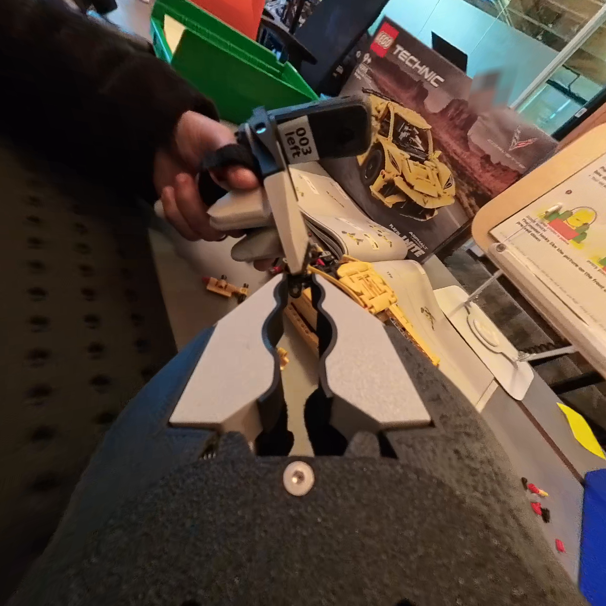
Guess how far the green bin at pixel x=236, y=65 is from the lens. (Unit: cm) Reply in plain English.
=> 42.8cm.
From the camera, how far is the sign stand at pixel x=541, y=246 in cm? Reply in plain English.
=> Approximately 36.8cm.
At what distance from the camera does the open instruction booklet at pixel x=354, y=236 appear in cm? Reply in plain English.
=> Its depth is about 40.1cm.
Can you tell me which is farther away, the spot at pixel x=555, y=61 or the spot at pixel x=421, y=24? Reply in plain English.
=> The spot at pixel x=421, y=24 lies farther out.
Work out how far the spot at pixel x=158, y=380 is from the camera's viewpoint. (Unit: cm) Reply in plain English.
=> Approximately 7.4cm.
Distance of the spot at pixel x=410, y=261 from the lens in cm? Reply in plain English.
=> The camera is 47.2cm from the spot at pixel x=410, y=261.
